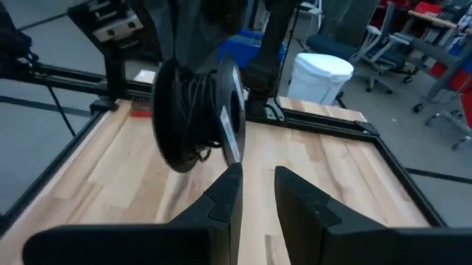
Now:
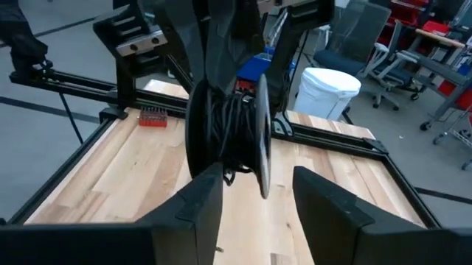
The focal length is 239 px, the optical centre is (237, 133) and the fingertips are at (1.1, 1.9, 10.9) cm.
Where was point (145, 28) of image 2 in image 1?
[122, 12]
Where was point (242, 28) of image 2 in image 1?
[218, 10]
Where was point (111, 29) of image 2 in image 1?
[88, 15]
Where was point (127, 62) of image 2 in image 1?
[107, 49]
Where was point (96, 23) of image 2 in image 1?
[72, 8]
